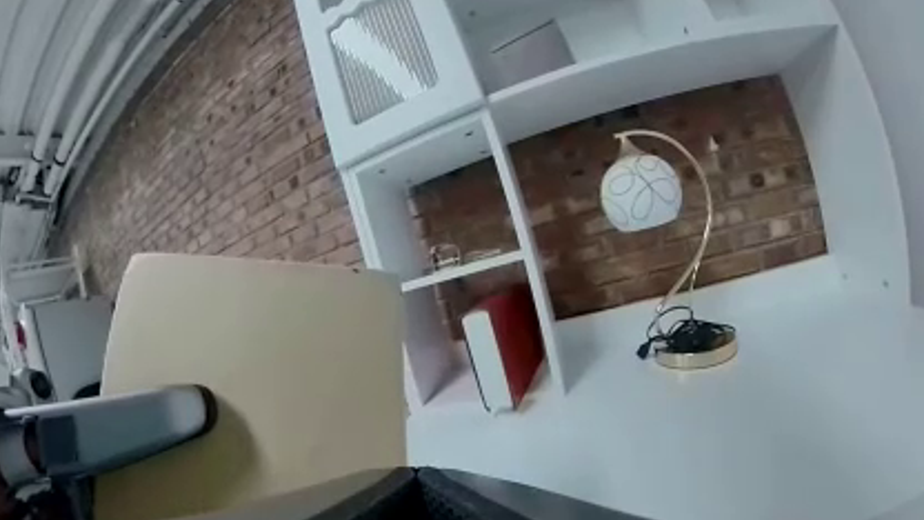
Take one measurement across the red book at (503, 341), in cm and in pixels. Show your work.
Physical span ~ 18.5 cm
Edge pixels: (493, 294), (518, 405)
Apparent span = sqrt((518 - 493)**2 + (405 - 294)**2) = 114 px
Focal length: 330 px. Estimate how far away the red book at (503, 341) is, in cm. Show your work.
Depth = focal length * physical span / apparent span = 330 * 18.5 / 114 = 53.6 cm
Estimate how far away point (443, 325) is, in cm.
85.4
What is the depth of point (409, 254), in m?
0.77
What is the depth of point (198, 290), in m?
0.15
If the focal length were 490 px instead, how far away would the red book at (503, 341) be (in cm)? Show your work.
Depth = focal length * physical span / apparent span = 490 * 18.5 / 114 = 79.5 cm
